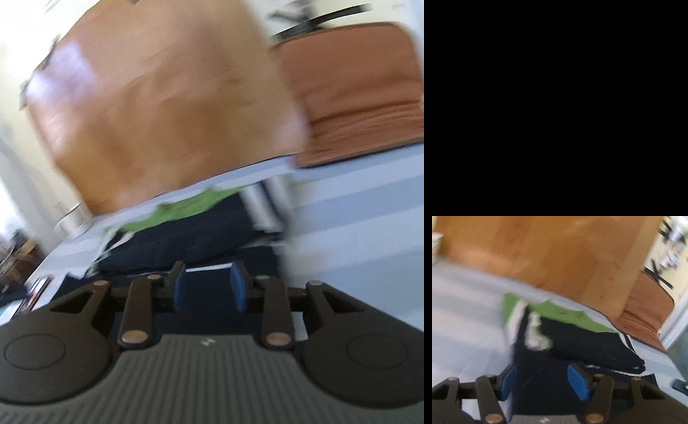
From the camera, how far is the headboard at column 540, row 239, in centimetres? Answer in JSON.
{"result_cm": 49.5}

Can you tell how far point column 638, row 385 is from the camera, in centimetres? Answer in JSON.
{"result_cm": 8.5}

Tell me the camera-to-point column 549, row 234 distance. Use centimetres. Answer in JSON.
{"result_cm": 49.1}

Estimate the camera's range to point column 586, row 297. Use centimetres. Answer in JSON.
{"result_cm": 64.7}

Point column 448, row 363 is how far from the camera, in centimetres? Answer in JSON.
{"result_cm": 18.7}

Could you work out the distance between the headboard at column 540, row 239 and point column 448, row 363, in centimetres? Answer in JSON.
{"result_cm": 44.7}

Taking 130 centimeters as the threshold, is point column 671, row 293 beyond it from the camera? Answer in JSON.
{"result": false}

